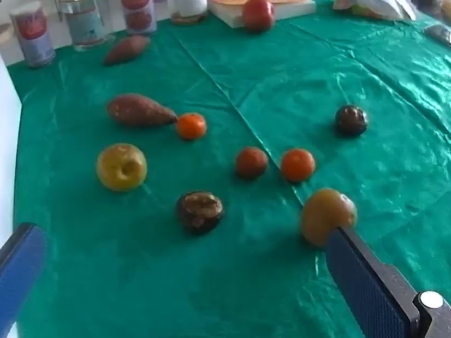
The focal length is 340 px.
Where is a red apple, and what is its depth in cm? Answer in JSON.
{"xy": [259, 18], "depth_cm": 58.2}
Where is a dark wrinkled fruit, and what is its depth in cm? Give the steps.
Location: (199, 211)
Endpoints: (180, 221), (220, 200)
Size in pixels = √((220 − 180)² + (221 − 200)²) = 45 px
Physical size ≈ 4.0 cm
Distance from the camera = focal length × physical size / size in pixels = 340 × 4.0 / 45 = 30.2 cm
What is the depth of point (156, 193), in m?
0.339
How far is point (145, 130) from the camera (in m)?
0.420
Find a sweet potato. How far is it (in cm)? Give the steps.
Location: (129, 110)
Endpoints: (106, 110), (172, 110)
Size in pixels = 172 − 106 = 66 px
Physical size ≈ 8.5 cm
Distance from the camera = focal length × physical size / size in pixels = 340 × 8.5 / 66 = 43.8 cm
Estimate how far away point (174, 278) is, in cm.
26.1
